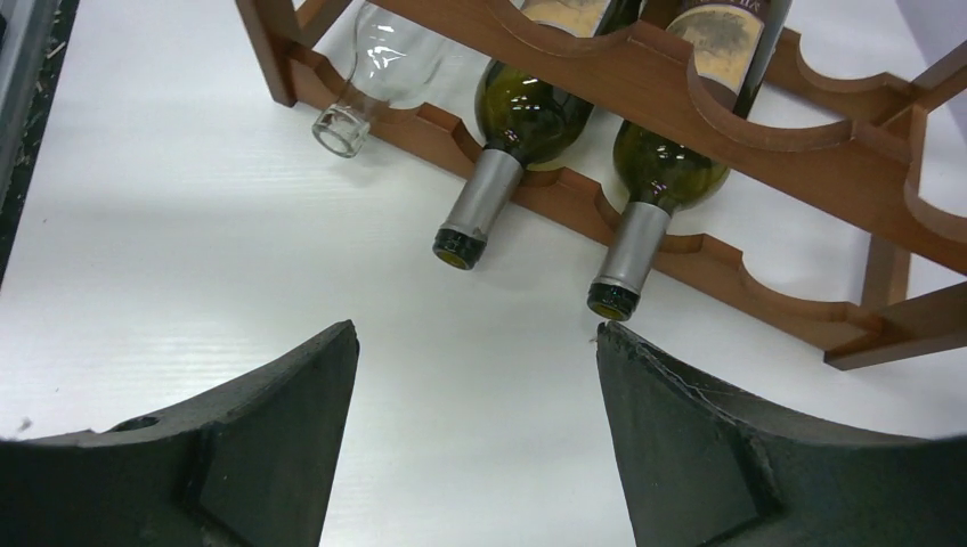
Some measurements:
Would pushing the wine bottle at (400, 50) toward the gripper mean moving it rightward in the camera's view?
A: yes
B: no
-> A
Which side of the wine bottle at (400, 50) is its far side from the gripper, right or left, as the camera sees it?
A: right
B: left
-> B
